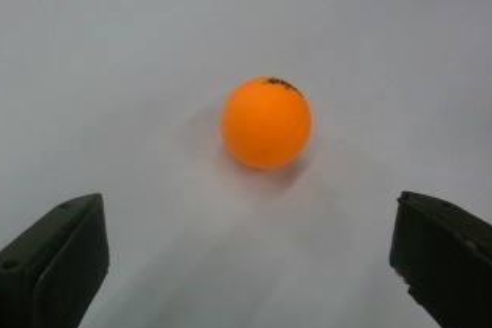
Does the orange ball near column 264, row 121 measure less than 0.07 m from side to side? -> yes
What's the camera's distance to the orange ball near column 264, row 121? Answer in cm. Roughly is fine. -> 14 cm
